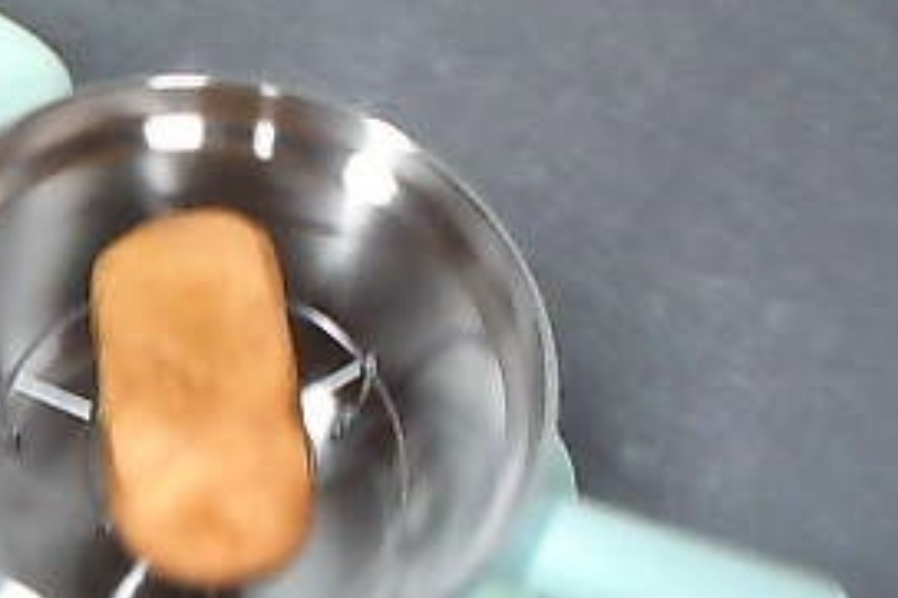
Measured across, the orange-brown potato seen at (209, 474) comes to 45 millimetres.
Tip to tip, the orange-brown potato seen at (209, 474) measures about 91 millimetres.
